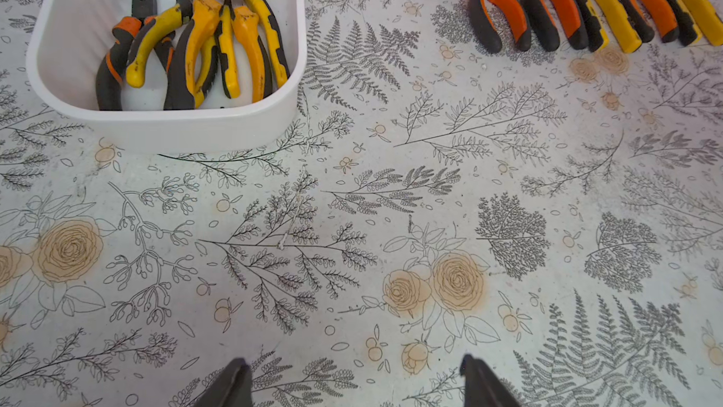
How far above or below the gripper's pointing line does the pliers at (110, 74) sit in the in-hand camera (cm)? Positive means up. +3.4
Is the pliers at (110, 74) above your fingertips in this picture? yes
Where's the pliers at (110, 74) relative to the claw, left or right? left
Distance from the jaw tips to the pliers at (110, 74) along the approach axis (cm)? 18.6
